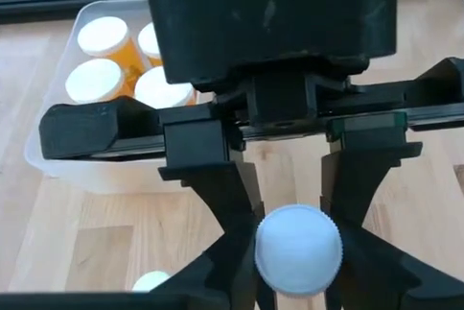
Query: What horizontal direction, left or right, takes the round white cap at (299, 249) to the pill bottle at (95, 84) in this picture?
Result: Left.
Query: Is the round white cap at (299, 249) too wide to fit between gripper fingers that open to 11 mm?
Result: Yes.
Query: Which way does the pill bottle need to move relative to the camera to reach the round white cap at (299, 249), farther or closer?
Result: Closer.
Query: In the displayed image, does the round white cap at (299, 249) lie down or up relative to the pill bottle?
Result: Down.
